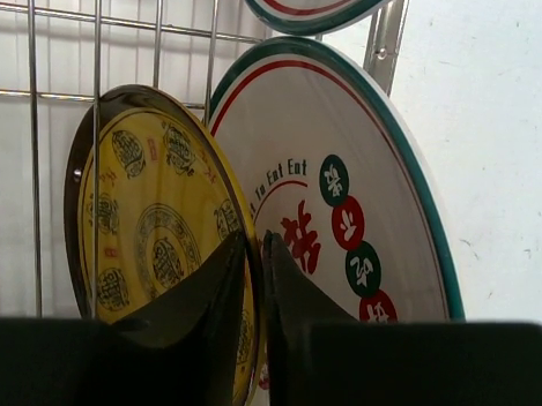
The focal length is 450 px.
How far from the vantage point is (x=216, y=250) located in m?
0.12

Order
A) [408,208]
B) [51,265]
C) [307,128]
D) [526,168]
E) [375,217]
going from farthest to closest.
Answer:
[526,168] > [51,265] > [307,128] > [375,217] > [408,208]

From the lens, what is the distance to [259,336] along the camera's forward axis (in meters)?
0.15

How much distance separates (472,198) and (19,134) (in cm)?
33.8

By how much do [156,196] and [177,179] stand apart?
0.063 ft

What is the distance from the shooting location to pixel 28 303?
26.7 cm

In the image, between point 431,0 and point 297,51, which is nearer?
point 297,51

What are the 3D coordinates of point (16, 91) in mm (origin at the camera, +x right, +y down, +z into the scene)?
(-127, -56, 224)

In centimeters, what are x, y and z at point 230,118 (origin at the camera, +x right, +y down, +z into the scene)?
(-1.9, -3.9, 21.0)

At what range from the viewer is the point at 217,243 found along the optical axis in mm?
130

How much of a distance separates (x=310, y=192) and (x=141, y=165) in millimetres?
78

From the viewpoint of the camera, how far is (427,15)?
0.31 m

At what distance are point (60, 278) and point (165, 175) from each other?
0.409 ft

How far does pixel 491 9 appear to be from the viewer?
325 mm

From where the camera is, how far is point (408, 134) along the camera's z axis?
103 millimetres

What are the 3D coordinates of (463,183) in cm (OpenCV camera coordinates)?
(16.0, -1.6, 37.3)

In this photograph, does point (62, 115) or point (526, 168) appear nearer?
point (62, 115)

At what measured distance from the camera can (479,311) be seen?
439 mm

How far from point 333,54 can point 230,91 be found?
84 millimetres

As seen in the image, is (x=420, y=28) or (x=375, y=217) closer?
(x=375, y=217)

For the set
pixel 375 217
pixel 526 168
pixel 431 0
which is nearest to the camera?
pixel 375 217

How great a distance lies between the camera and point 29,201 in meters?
0.25

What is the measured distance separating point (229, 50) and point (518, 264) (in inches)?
13.80
